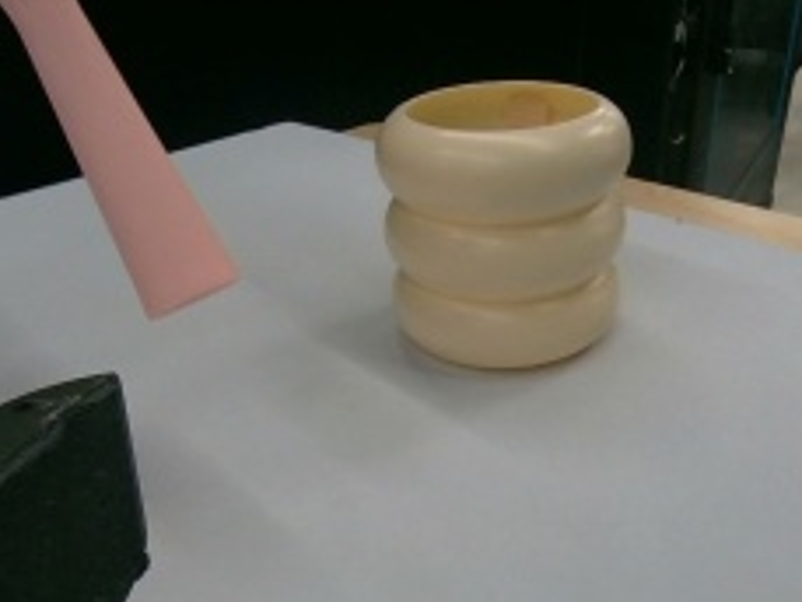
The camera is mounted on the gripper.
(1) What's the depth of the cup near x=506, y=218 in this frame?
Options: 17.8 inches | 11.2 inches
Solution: 11.2 inches
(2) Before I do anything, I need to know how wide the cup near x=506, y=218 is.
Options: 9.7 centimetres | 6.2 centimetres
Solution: 9.7 centimetres
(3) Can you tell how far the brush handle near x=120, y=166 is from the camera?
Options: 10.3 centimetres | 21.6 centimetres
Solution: 21.6 centimetres
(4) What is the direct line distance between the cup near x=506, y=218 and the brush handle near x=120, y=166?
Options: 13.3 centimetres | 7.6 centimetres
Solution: 13.3 centimetres
